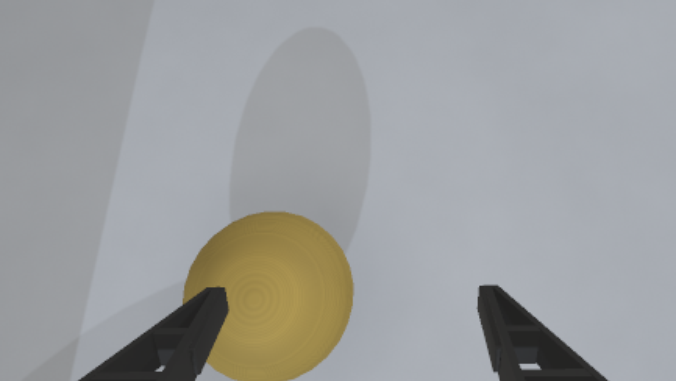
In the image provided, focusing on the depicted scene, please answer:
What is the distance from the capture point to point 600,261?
19.2 cm

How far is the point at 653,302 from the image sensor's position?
18.8 cm

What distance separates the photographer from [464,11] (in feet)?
0.70

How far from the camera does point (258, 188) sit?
20.4 centimetres

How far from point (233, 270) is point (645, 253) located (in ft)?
0.56

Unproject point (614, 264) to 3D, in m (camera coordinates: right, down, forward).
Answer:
(0.119, 0.032, 0.191)

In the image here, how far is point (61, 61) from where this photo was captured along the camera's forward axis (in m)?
0.22

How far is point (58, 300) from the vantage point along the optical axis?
0.20 meters

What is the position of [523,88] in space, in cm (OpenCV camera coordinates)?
(8.6, -4.7, 20.5)

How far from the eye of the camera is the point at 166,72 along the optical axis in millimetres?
214

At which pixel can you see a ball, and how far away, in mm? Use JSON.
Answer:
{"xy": [273, 295], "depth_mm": 141}

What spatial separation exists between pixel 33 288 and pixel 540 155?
8.53 inches

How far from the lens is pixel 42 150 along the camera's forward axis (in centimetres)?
21.1
